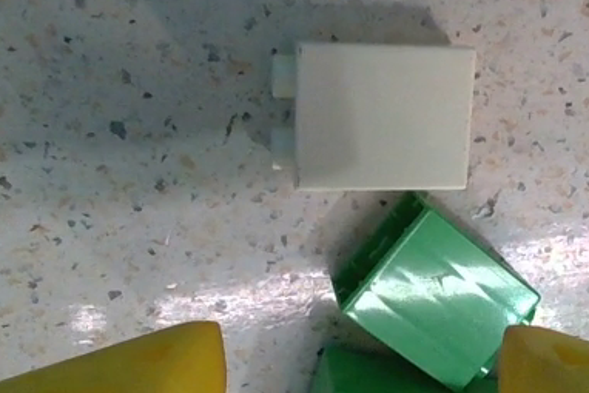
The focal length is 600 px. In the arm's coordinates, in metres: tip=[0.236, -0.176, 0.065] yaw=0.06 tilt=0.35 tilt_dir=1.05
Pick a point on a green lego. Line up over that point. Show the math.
Green lego: at (434, 295)
Going straight down, the gripper lands at: (317, 236)
Error right in the picture ≈ 0.024 m
Error up in the picture ≈ -0.010 m
Picture right, in the arm's axes = (cos(yaw), sin(yaw)) = (cos(0.06), sin(0.06)) = (0.998, 0.060)
Picture up, in the arm's axes = (-sin(yaw), cos(yaw)) = (-0.060, 0.998)
Move = error right × picture right + error up × picture up = 0.024 × (0.998, 0.060) + (-0.010) × (-0.060, 0.998) = (0.025, -0.009) m
Target = tip + move = (0.236, -0.176) + (0.025, -0.009) = (0.261, -0.185) m
Length of the move = √(0.025² + (-0.009)²) = 0.027 m
Lined up to begin with (within 0.02 m)? 0.027 ≥ 0.02, so no
